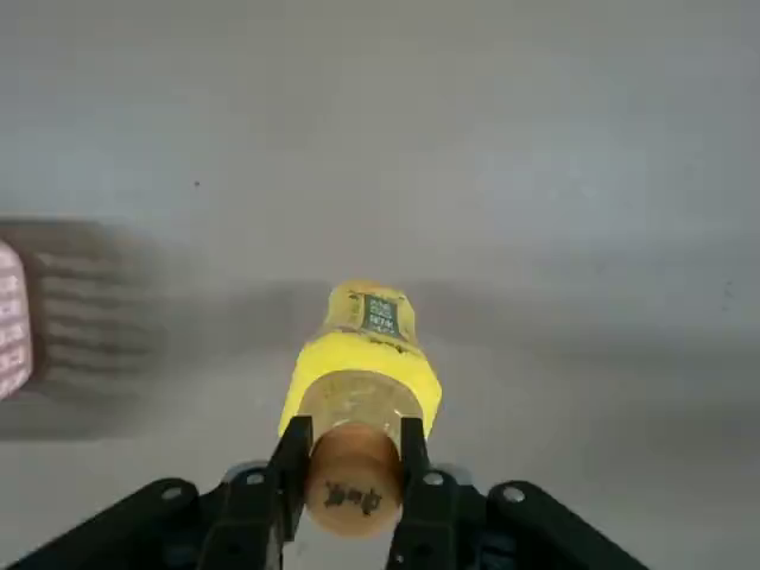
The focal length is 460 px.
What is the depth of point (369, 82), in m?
0.437
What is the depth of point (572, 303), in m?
0.484
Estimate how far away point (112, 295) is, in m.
0.443
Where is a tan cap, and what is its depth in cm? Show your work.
Location: (354, 469)
Edges: (354, 423), (354, 536)
Span in the image = 536 − 423 = 113 px
Real span ≈ 3.2 cm
Depth = focal length × real span ÷ span in the image = 460 × 3.2 ÷ 113 = 13.0 cm
